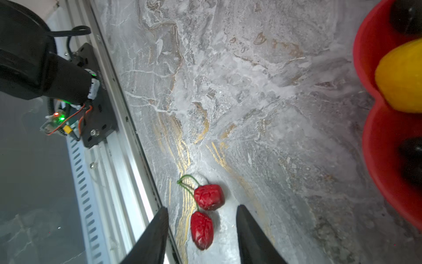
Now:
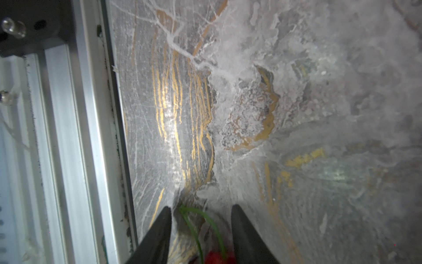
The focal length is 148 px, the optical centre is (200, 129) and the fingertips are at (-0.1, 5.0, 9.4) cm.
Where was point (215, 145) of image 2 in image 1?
[187, 144]
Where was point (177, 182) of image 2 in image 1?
[175, 171]
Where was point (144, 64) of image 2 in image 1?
[148, 123]
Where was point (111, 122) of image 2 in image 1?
[141, 160]
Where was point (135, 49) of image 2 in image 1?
[143, 118]
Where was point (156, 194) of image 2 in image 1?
[168, 182]
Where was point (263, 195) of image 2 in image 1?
[216, 158]
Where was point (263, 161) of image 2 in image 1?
[210, 141]
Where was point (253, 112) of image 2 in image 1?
[198, 122]
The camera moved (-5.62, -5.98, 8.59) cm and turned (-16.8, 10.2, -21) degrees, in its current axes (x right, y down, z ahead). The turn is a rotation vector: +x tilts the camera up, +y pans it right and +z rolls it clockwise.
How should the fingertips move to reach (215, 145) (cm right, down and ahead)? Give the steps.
In image 1: (187, 144)
Lens distortion: small
With the camera's turn undone = (187, 144) rotated by (16.8, -10.2, 21) degrees = (163, 90)
Shift in y = 90 - 145 = -55 px
Pixels from centre = 90 - 129 = -39 px
Depth = (focal length × move down - pixels from centre × move ahead) / shift = (148 × (-5.98) - (-39) × 8.59) / (-55) = (-885.04 - (-335.01)) / (-55) = -550.03 / (-55) = 10.0 cm
Right of the camera = (x - centre x) × depth / focal length = (215 - 200) × 10.0 / 148 = 1.0 cm
Down from the camera = (y - centre y) × depth / focal length = (145 - 129) × 10.0 / 148 = 1.1 cm
From the fingertips = (right, down, depth) - fingertips = (1.0, 1.1, 10.0) - (-0.1, 5.0, 9.4) = (1.1, -3.9, 0.6) cm
Would the fingertips close on that exact spot? no
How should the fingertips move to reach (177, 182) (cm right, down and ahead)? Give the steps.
In image 1: (175, 171)
Lens distortion: small
With the camera's turn undone = (175, 171) rotated by (16.8, -10.2, 21) degrees = (142, 112)
Shift in y = 112 - 182 = -70 px
Pixels from centre = 112 - 129 = -17 px
Depth = (focal length × move down - pixels from centre × move ahead) / shift = (148 × (-5.98) - (-17) × 8.59) / (-70) = (-885.04 - (-146.03)) / (-70) = -739.01 / (-70) = 10.6 cm
Right of the camera ≈ -1.7 cm
Down from the camera ≈ 3.6 cm
From the fingertips = (right, down, depth) - fingertips = (-1.7, 3.6, 10.6) - (-0.1, 5.0, 9.4) = (-1.6, -1.4, 1.2) cm
Would the fingertips close on that exact spot? no
